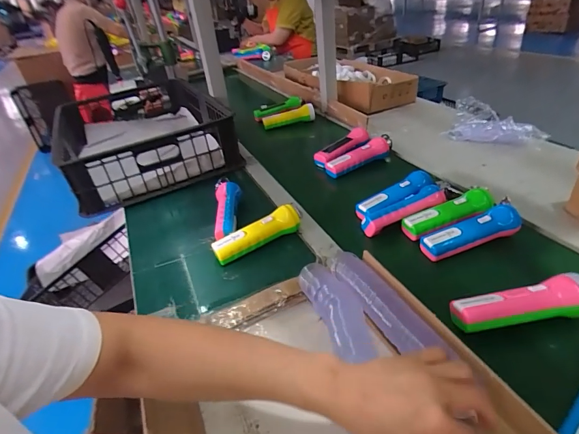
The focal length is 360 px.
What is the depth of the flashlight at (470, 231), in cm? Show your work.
Edge pixels: (424, 254), (519, 213)
Physical span: about 16.5 cm
Apparent span = sqrt((519 - 424)^2 + (254 - 213)^2) = 103 px
Distance = focal length * physical span / apparent span = 360 * 16.5 / 103 = 57.7 cm
